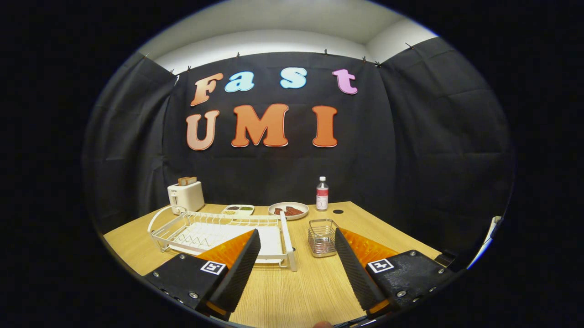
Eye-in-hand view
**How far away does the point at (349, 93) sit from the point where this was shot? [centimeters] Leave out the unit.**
85.1

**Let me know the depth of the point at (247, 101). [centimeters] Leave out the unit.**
83.3

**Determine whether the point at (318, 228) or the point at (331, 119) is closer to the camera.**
point at (318, 228)

